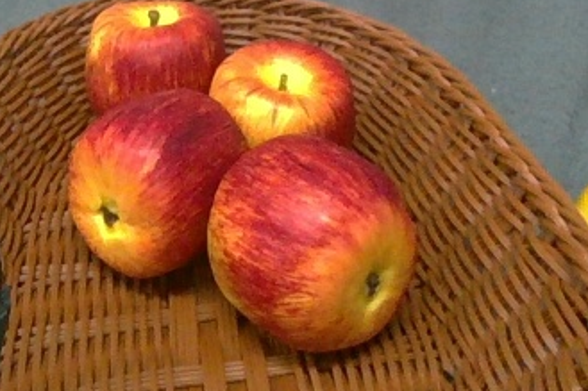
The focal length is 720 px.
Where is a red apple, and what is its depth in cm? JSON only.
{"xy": [152, 45], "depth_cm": 32.3}
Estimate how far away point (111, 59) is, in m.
0.33
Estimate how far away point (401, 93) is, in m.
0.34
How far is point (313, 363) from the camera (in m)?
0.26
